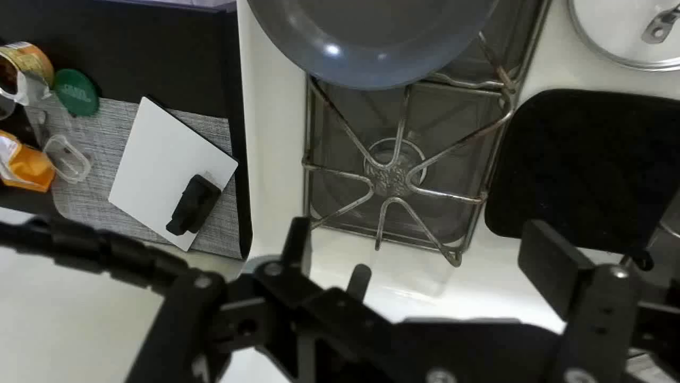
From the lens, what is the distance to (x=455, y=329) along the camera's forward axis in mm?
94

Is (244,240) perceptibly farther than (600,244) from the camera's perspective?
Yes

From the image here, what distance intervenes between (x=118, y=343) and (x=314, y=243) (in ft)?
1.060

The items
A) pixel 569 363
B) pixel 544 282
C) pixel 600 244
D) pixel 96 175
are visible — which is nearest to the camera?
pixel 569 363

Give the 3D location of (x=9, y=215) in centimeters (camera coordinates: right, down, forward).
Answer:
(-58.9, 4.0, 69.1)

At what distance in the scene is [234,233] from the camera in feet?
1.915

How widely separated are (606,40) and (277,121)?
13.17 inches

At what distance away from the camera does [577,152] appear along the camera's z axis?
0.390 meters

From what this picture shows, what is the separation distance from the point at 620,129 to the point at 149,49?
1.664 feet

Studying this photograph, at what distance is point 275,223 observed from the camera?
1.801 feet

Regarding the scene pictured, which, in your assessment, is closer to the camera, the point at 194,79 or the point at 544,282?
the point at 544,282

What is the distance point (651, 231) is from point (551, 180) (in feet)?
0.391

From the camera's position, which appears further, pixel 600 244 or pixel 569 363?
pixel 600 244

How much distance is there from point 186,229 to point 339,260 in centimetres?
23.1

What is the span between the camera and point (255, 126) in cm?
47.3

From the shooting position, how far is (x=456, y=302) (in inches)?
21.38

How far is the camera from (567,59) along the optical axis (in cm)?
35.8

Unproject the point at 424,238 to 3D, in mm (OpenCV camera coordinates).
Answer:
(106, 59, 508)

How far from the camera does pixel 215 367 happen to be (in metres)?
0.104

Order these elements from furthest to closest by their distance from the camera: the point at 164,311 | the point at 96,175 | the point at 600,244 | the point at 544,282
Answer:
the point at 96,175 > the point at 600,244 > the point at 544,282 > the point at 164,311

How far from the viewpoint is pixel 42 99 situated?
53.2 centimetres

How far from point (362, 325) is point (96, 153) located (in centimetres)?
60.4

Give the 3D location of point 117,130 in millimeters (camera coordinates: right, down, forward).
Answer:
(-306, -86, 531)
